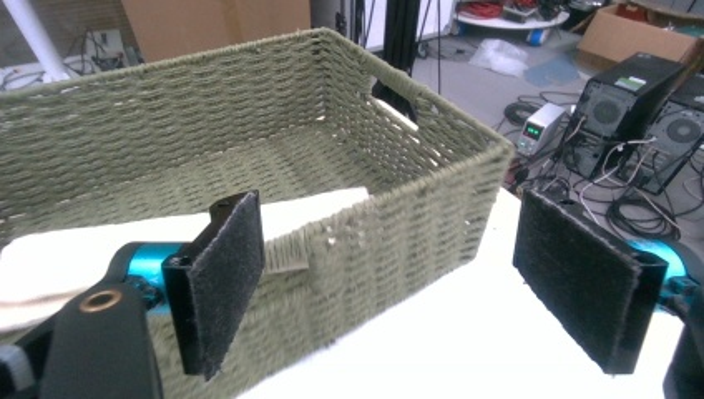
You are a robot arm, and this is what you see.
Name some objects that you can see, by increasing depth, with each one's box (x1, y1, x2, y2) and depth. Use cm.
- green woven basket: [0, 30, 513, 397]; 43.8 cm
- small white electronic device: [516, 103, 565, 156]; 140.2 cm
- cardboard box: [578, 5, 704, 71]; 200.1 cm
- clear plastic bag: [470, 38, 528, 76]; 223.4 cm

